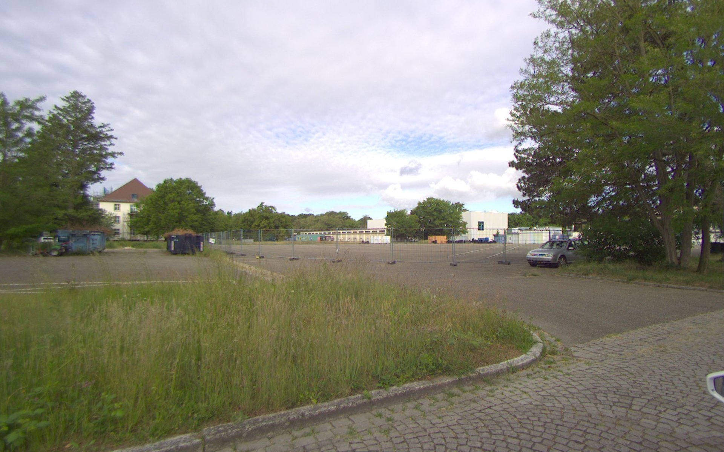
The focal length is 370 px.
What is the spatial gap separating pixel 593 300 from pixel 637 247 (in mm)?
10028

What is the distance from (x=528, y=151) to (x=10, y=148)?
32328mm

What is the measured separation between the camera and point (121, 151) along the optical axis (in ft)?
258

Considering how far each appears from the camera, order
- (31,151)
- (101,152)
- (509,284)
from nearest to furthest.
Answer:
(509,284) → (31,151) → (101,152)

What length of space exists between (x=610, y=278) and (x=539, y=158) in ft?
38.4

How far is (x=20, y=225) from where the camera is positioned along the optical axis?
897 inches

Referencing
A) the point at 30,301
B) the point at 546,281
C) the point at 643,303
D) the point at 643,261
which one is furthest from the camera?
the point at 643,261

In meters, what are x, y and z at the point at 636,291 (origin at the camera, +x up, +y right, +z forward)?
(-1.64, 7.34, 10.04)

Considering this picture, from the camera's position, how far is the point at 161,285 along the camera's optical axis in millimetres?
7193

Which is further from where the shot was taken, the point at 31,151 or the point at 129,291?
the point at 31,151

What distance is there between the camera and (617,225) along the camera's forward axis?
1653cm

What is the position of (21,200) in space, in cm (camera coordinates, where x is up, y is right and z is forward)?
(165, -2049, 2218)

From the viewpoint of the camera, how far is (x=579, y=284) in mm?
11414

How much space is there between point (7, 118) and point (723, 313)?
34.1m

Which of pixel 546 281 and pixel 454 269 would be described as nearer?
pixel 546 281

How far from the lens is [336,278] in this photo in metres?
6.94

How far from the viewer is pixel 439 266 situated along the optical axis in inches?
701

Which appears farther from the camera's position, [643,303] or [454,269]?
[454,269]

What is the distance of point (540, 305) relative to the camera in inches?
321

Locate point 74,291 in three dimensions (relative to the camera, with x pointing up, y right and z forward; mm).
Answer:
(-1058, -5110, 6535)

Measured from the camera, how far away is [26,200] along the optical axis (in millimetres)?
22269

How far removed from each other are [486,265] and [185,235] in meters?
23.7

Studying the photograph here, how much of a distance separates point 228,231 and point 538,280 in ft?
88.0
